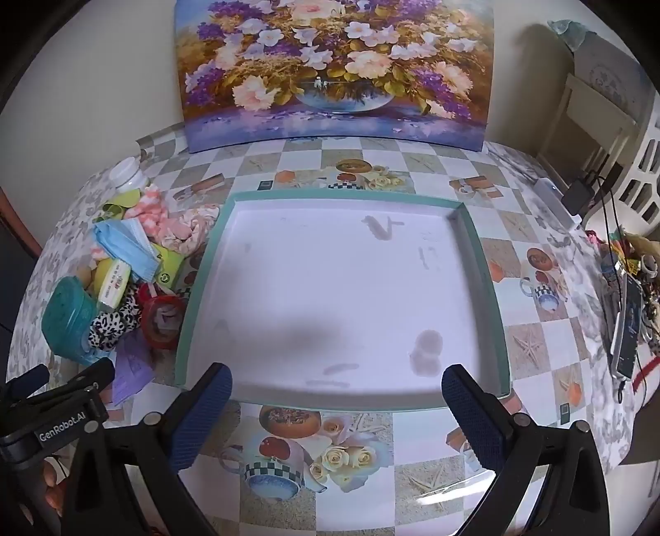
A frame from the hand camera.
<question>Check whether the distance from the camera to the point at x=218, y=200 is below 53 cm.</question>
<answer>Yes.</answer>
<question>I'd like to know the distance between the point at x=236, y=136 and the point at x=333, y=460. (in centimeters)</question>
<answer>About 51.8 cm.</answer>
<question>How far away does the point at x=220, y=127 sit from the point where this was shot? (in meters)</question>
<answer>About 0.373 m.</answer>
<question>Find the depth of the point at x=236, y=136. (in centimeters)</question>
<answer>About 39.0 cm.</answer>
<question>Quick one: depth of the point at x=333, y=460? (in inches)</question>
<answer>About 7.0 in.</answer>
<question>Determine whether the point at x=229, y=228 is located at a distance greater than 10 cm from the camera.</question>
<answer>Yes.</answer>
